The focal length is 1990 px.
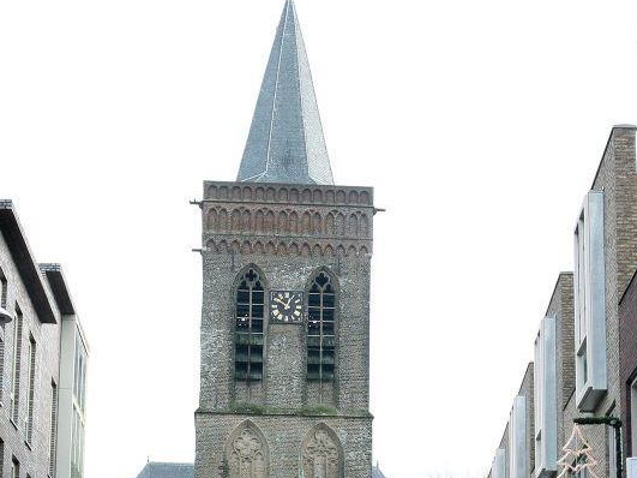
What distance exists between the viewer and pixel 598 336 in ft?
93.3

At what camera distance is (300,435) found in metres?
79.8

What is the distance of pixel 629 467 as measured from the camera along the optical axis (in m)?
17.8

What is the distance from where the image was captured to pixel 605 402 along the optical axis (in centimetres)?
2859

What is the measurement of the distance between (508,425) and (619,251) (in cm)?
2019

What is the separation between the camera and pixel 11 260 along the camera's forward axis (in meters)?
36.4

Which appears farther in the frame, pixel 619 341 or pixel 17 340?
pixel 17 340

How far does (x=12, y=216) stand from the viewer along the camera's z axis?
3447cm

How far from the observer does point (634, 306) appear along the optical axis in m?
24.4

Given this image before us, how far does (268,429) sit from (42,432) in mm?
37252

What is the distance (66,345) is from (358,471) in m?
34.1

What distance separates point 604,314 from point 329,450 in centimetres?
5192

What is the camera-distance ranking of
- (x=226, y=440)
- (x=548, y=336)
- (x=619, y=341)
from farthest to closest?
(x=226, y=440), (x=548, y=336), (x=619, y=341)

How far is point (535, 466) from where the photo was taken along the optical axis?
39261 millimetres

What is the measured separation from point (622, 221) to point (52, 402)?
20.6 meters

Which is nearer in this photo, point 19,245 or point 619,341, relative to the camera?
point 619,341

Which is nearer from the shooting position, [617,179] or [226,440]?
[617,179]

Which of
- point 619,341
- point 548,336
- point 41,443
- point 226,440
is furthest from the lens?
point 226,440

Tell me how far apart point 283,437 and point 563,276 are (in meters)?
46.6

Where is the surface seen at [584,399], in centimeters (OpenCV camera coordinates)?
(388, 233, 2901)

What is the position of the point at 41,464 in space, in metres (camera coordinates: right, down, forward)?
(-6.01, 4.88, 43.08)

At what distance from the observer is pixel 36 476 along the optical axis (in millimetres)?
41865

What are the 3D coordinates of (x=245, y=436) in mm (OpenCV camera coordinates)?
(-2931, 7904, 79646)
